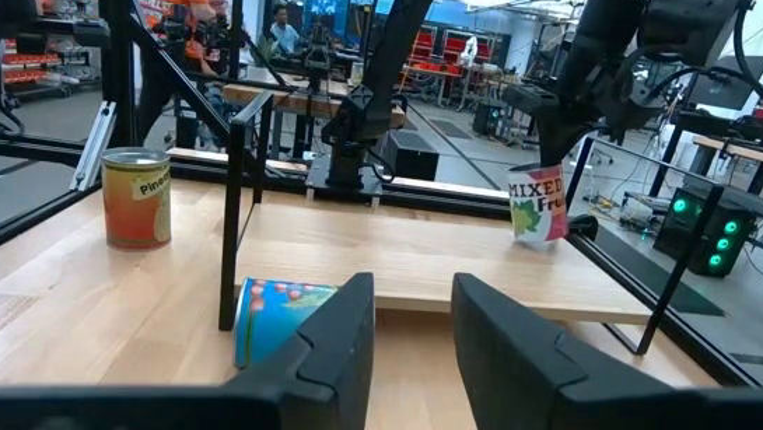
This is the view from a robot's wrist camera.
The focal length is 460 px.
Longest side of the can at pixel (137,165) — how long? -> 0.110 metres.
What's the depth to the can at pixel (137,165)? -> 0.459 metres.
